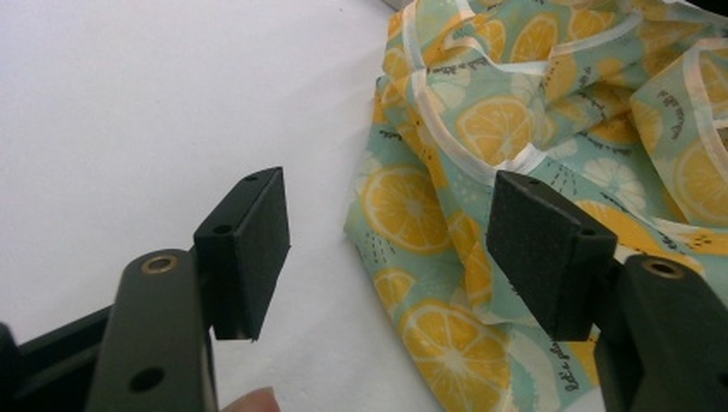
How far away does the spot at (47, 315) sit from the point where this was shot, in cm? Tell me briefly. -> Along the camera's viewing axis, the spot at (47, 315) is 15.1 cm out.
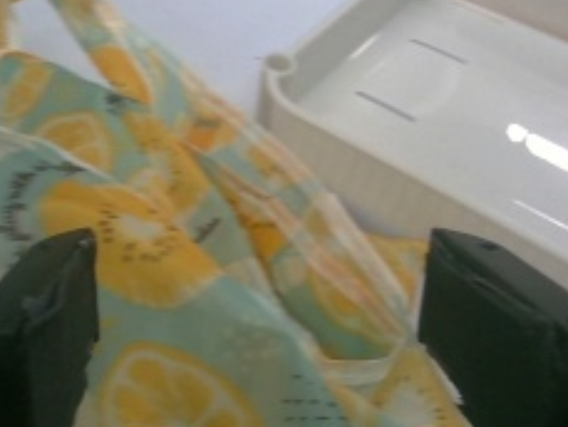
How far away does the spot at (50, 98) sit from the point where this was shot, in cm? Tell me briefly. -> Along the camera's viewing axis, the spot at (50, 98) is 18.9 cm out.
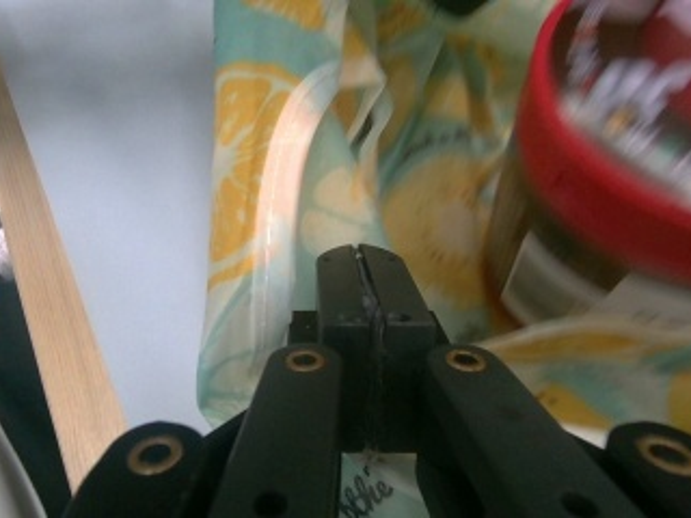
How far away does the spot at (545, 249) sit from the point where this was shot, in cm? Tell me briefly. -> Along the camera's viewing axis, the spot at (545, 249) is 9.6 cm out.
